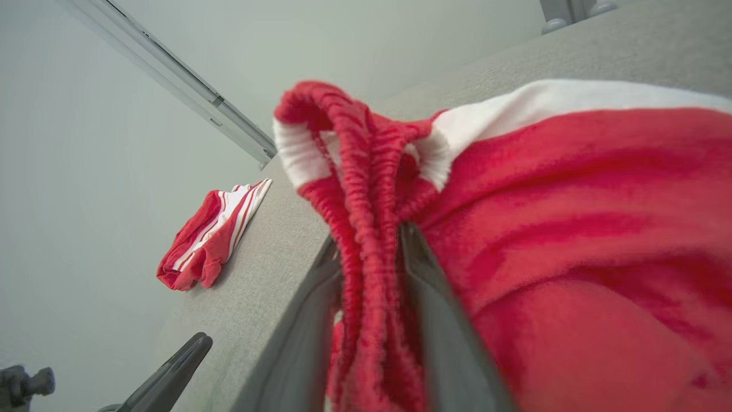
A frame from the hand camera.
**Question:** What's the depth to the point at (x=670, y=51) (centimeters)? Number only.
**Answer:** 16.2

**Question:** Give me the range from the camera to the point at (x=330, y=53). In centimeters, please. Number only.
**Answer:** 68.1

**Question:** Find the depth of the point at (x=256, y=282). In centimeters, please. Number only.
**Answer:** 30.3

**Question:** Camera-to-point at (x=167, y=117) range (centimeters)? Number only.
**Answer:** 85.4

